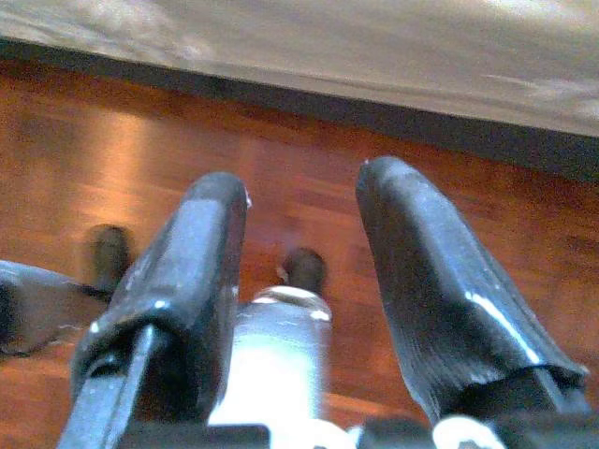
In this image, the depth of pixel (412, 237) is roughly 66 millimetres.
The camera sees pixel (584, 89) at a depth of 349 millimetres.
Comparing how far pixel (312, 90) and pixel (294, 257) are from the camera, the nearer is pixel (312, 90).
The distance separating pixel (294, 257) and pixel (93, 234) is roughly 370 millimetres.
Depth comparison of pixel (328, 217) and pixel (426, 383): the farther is pixel (328, 217).
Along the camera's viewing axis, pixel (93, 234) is 676 millimetres out.
